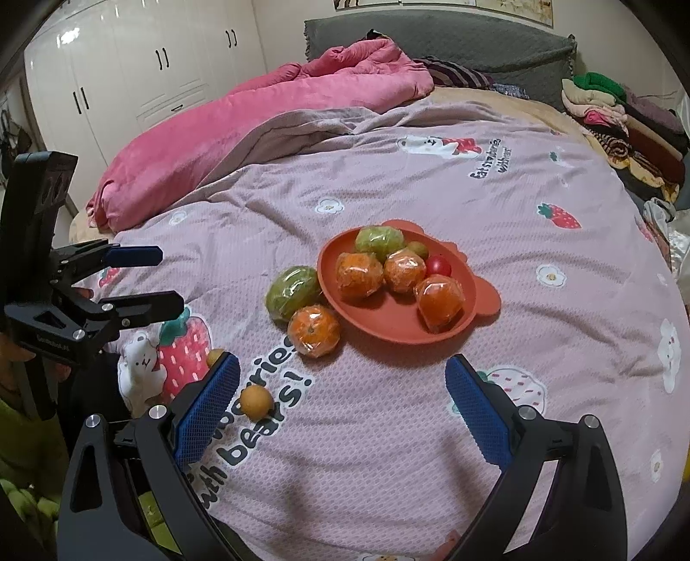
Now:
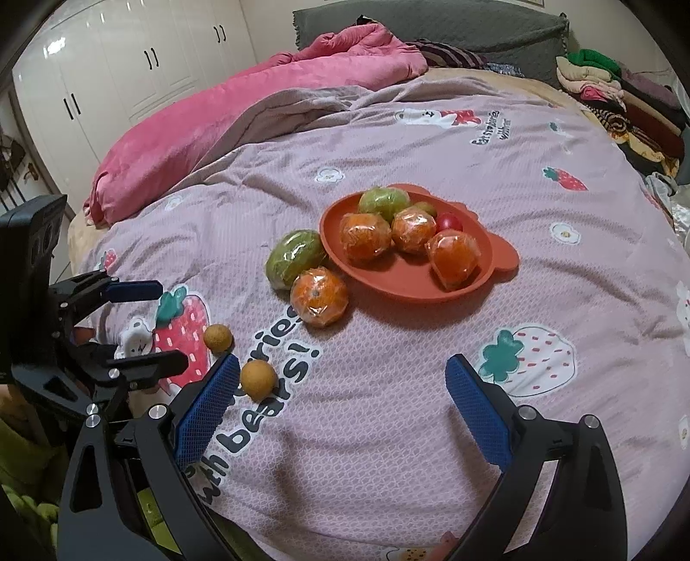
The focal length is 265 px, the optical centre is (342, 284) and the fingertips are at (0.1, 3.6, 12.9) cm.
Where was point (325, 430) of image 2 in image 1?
[314, 450]
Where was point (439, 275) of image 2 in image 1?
[424, 318]
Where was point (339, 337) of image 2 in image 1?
[330, 369]
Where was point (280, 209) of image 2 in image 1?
[281, 237]
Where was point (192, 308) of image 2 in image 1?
[195, 330]
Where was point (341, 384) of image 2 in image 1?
[329, 411]
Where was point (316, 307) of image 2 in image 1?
[310, 342]
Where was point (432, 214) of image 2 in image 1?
[423, 256]
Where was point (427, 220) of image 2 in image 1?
[417, 264]
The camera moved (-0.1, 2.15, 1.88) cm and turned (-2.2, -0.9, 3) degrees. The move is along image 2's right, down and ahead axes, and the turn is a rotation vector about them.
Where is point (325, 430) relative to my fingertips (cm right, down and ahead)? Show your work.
Match in image 1: (314, 450)
Lens distortion: too large to triangulate
Depth by eye: about 14.2 cm
Right of the camera: about -1.0 cm
Down from the camera: about 8.8 cm
Offset = (right, down, depth) - fingertips = (-1.0, 8.8, 14.2) - (0.1, 3.6, 12.9) = (-1.1, 5.2, 1.3) cm
Between the fingers? no
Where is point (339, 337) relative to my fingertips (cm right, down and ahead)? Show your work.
Match in image 1: (330, 369)
Lens distortion: too large to triangulate
Depth by eye: about 18.1 cm
Right of the camera = (x - centre x) * depth / focal length = (339 - 342) * 18.1 / 265 = -0.2 cm
Down from the camera = (y - centre y) * depth / focal length = (337 - 284) * 18.1 / 265 = 3.6 cm
Offset = (right, down, depth) - fingertips = (-0.2, 3.6, 18.1) - (0.1, 3.6, 12.9) = (-0.3, 0.0, 5.2) cm
Between the fingers? no
